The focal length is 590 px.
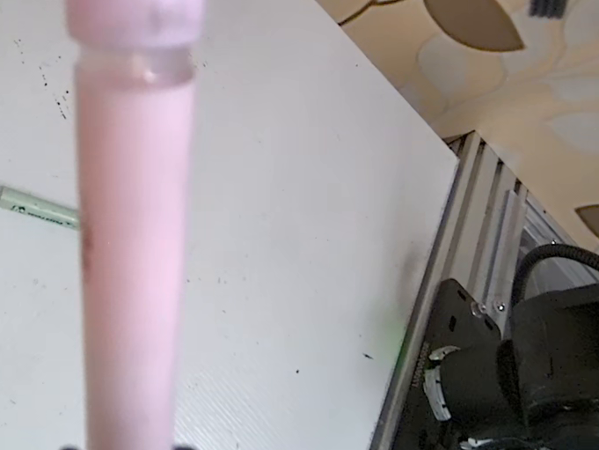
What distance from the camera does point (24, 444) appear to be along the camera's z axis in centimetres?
30.6

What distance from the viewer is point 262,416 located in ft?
1.385

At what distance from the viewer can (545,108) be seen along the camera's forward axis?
2.365 ft

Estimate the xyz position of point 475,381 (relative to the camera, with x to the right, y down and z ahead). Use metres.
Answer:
(0.117, 0.103, 0.502)

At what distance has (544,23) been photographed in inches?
26.18

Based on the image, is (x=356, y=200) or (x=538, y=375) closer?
(x=538, y=375)

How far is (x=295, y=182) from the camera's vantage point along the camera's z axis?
522 mm

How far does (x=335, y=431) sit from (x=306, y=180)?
186 millimetres

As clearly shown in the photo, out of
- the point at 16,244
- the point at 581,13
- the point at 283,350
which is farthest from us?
the point at 581,13

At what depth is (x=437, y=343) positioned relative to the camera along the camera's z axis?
0.557 meters

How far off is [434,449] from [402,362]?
61mm

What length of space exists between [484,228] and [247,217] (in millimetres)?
308

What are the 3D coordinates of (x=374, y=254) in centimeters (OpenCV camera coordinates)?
(5.7, 2.1, 55.7)

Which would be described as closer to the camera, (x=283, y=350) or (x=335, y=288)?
(x=283, y=350)

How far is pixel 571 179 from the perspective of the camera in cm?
76.4

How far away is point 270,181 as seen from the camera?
0.501m

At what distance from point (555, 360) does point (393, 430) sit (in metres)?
0.119
